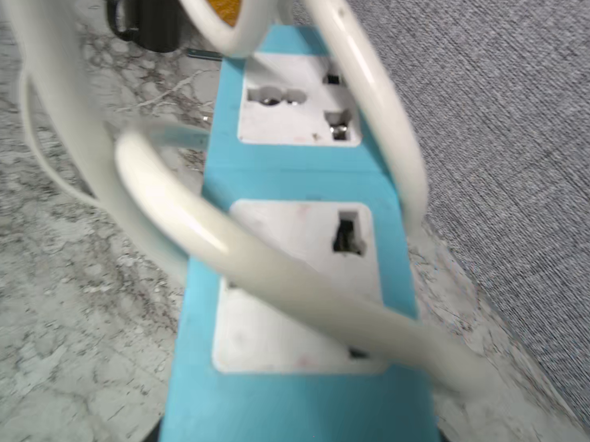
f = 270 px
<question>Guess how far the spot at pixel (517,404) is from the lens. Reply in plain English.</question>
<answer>I'd say 15.5 inches.</answer>
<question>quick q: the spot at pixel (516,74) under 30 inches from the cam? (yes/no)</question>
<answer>yes</answer>
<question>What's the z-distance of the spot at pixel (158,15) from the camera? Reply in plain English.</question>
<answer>Looks like 15.7 inches.</answer>
